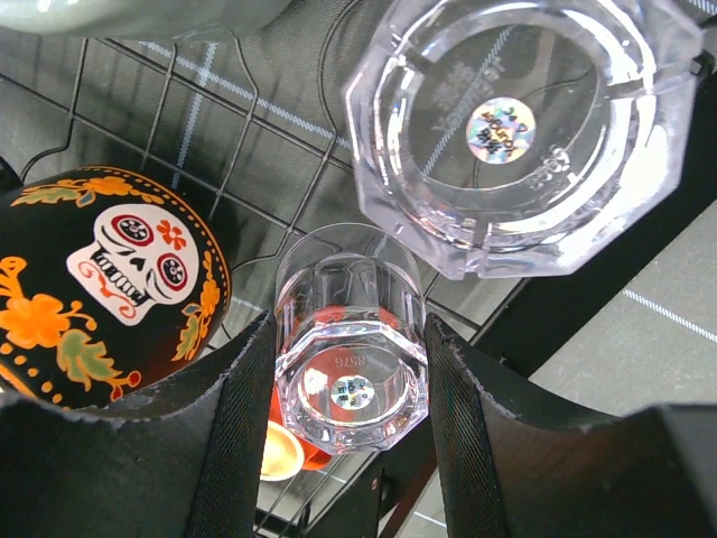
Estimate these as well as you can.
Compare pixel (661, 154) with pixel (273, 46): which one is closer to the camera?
pixel (661, 154)

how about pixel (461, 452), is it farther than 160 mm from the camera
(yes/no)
no

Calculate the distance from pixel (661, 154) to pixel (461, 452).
74 mm

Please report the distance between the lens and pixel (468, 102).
87 mm

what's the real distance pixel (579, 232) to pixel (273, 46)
152 mm

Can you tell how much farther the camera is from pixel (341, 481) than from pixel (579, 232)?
220 mm

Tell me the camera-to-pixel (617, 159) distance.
86 mm

